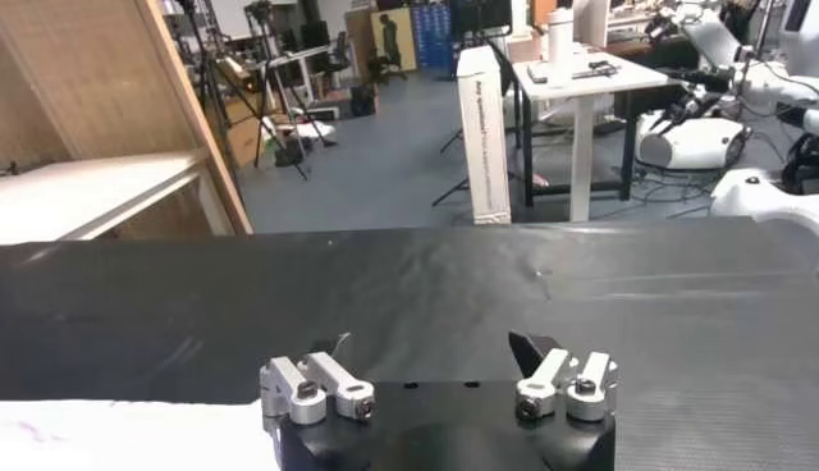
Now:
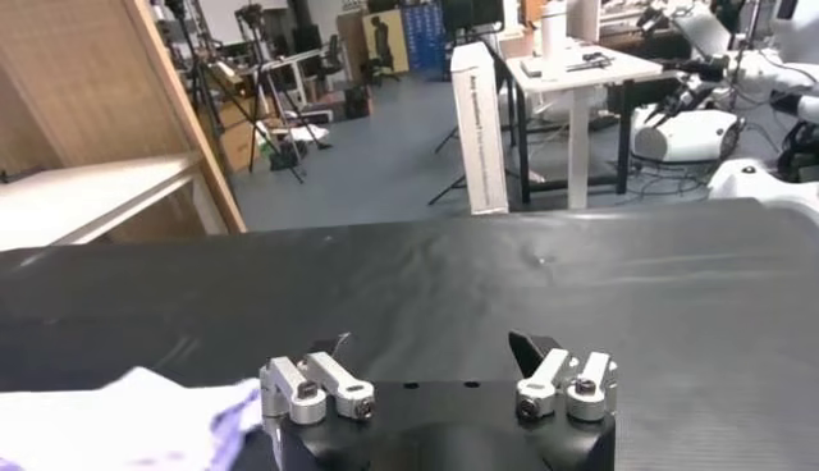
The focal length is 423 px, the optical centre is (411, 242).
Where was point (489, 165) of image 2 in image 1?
[492, 170]
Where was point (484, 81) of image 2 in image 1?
[489, 86]
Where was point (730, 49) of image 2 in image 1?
[736, 60]
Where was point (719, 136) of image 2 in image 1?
[725, 145]
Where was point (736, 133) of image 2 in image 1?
[742, 142]
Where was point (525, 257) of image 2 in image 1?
[522, 269]
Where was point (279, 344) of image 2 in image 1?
[279, 347]
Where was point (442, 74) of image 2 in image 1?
[449, 74]
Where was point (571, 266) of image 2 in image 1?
[566, 280]
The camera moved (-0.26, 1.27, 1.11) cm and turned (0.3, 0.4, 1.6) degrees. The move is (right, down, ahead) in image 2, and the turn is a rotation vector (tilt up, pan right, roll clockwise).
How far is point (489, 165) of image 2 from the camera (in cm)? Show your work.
In image 1: (492, 170)
Lens distortion: small
With the camera's turn undone = (492, 170) rotated by (-0.3, -0.4, -1.6) degrees = (487, 170)
Parallax in y = 170 - 165 = 5 px, too small to triangulate
Depth by eye ~ 123.4 cm
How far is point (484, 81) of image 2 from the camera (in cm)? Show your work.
In image 1: (489, 86)
Lens distortion: small
With the camera's turn undone = (489, 86) rotated by (-0.3, -0.4, -1.6) degrees = (481, 87)
Parallax in y = 87 - 81 = 6 px, too small to triangulate
Depth by eye ~ 112.2 cm
